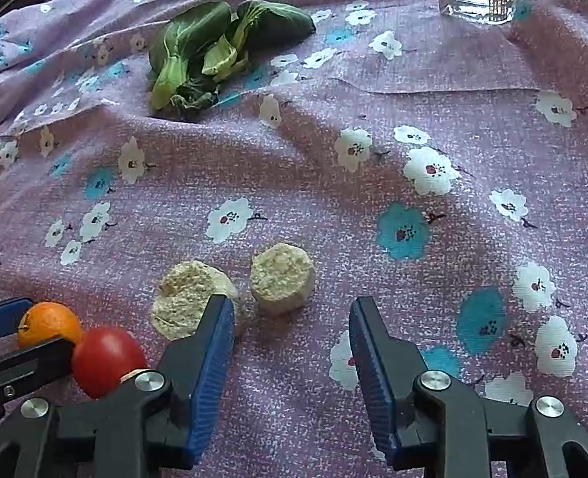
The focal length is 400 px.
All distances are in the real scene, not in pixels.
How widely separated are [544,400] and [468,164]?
0.117 meters

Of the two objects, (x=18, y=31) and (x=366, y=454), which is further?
(x=18, y=31)

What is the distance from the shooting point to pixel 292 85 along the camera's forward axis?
0.674ft

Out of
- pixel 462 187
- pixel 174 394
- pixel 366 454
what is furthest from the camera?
pixel 462 187

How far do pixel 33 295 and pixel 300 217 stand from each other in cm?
16.7

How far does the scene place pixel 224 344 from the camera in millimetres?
105

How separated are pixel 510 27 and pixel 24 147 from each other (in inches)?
16.11

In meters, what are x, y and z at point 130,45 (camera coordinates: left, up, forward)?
(0.161, 0.187, 0.330)

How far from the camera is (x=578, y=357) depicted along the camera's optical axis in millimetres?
106

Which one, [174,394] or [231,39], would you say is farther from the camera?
[231,39]

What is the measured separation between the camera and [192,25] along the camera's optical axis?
270 millimetres

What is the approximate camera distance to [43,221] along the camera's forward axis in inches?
9.17

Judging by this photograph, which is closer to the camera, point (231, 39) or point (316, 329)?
point (316, 329)

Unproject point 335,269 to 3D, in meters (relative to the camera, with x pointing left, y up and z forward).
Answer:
(-0.017, -0.012, 0.158)

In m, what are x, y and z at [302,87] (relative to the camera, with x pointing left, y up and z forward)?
(-0.004, 0.080, 0.198)

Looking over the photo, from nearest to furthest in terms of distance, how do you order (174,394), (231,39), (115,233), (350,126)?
(174,394)
(350,126)
(115,233)
(231,39)

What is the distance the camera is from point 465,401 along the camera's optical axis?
0.243 ft

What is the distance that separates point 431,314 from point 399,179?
0.056 meters

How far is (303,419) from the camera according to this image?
13.1 centimetres

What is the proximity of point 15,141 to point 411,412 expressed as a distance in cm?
39.3

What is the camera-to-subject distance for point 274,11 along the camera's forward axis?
0.758 ft

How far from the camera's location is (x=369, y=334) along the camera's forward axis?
4.06 inches

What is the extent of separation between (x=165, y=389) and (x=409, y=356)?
0.058m
